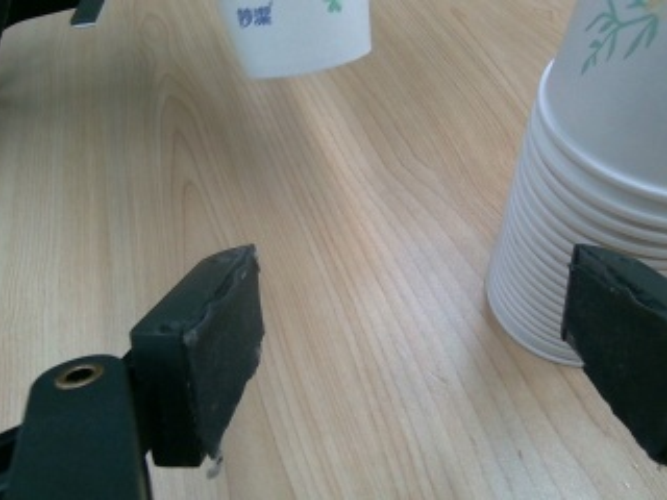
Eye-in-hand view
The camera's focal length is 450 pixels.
Depth of the point at (638, 371) from the viewer (centimetres)?
7.1
Which one's further back, the point at (449, 294) or the point at (428, 107)?
point at (428, 107)
what depth is the point at (447, 421) at
In centimetres, please.
17.3
The point at (663, 321) or the point at (457, 415), which one's closer?
point at (663, 321)
